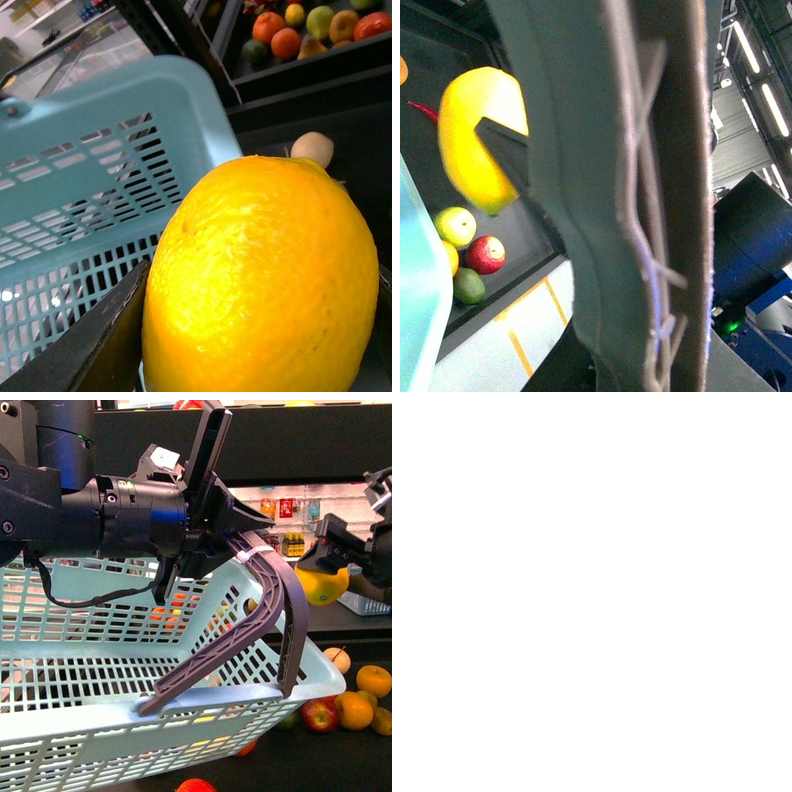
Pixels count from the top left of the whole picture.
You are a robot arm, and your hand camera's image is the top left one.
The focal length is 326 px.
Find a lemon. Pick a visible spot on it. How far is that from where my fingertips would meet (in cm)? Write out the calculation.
Where the fingertips would meet: pixel (253, 273), depth ≈ 10.0 cm
Lemon: pixel (261, 278), depth ≈ 6.6 cm
Forward = object depth − fingertip depth = 6.6 − 10.0 = -3.4 cm
Right of the fingertips ≈ -0.1 cm
Down from the fingertips ≈ -0.7 cm
Distance = √(forward² + right² + down²) = √((-3.4)² + (-0.1)² + (-0.7)²) = 3.5 cm
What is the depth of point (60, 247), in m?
0.348
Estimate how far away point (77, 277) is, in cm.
34.0
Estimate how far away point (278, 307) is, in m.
0.064
